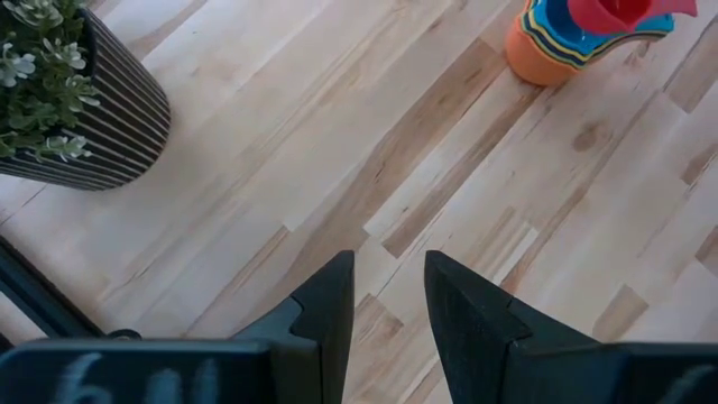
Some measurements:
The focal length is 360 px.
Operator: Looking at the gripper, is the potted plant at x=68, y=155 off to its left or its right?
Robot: left
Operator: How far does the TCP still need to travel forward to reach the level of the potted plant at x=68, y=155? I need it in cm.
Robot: 10.3 cm
